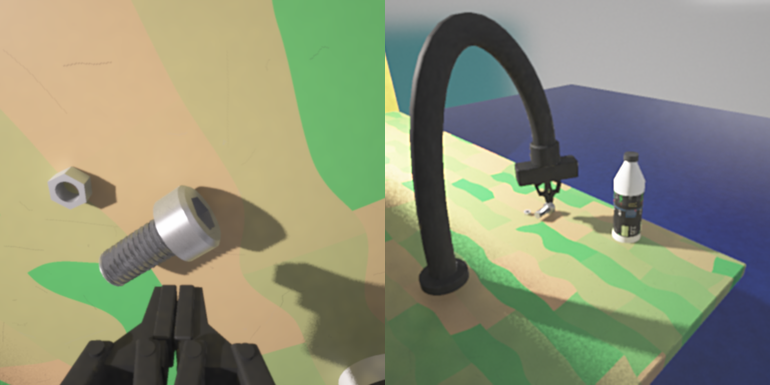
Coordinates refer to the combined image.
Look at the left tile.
| closest between pixel column 74, row 295 and pixel column 95, row 34 | pixel column 95, row 34 |
| closest between the bolt at column 172, row 229 and the nut at column 67, row 195 | the bolt |
| closest between pixel column 336, row 215 and pixel column 96, row 320 | pixel column 336, row 215 |
| closest between pixel column 5, row 155 and pixel column 13, row 383 | pixel column 5, row 155 |
| distance the bolt at column 172, row 229 to the nut at column 67, row 195 | 5.8 cm |
| pixel column 13, row 383 / pixel column 74, row 295 distance | 12.5 cm |
| measured depth of pixel column 190, row 256 | 11.2 cm |
